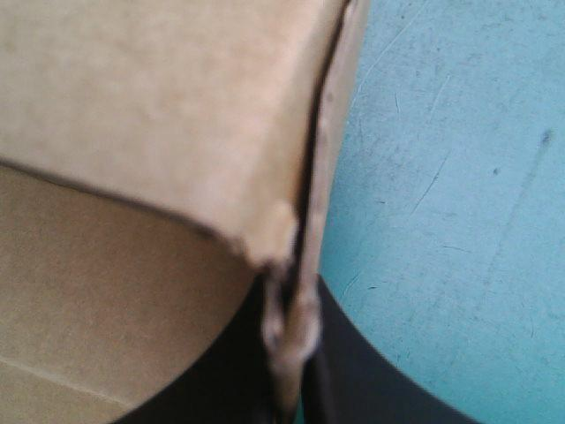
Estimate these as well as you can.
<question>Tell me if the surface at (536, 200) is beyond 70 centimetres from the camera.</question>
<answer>no</answer>
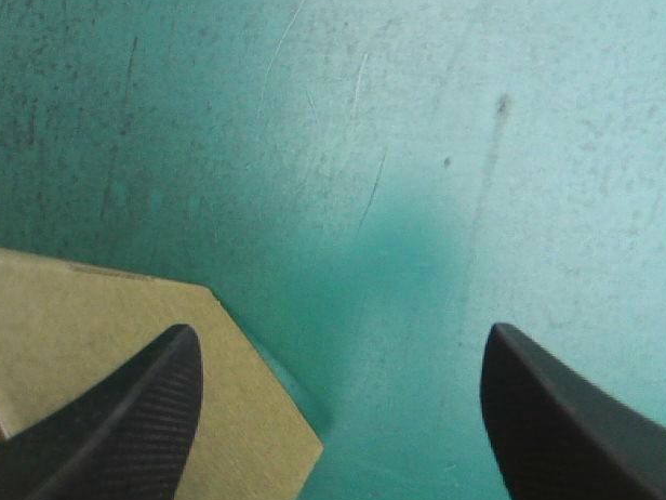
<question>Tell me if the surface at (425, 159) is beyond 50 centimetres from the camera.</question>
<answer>no</answer>
